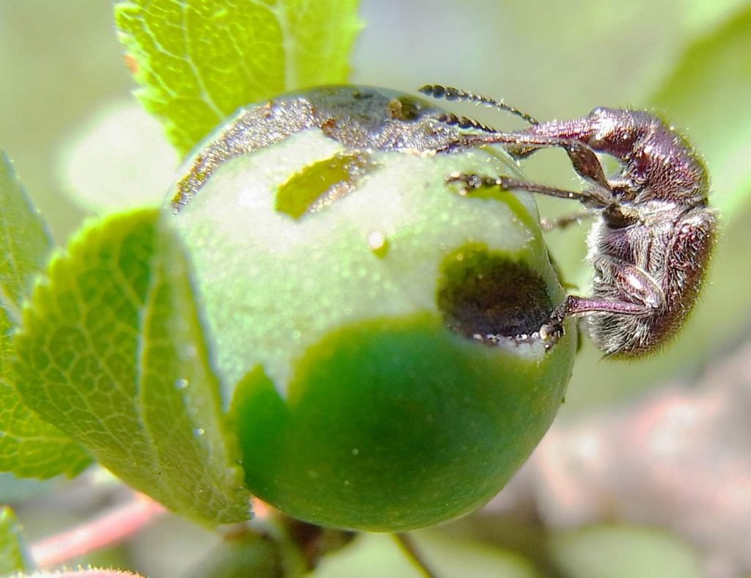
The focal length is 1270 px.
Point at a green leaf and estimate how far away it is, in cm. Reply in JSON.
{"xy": [131, 367], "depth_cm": 3.2}
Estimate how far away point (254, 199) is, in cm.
3.4
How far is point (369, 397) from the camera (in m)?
0.03
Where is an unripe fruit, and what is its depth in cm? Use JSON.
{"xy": [369, 309], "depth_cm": 3.3}
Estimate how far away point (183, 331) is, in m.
0.03
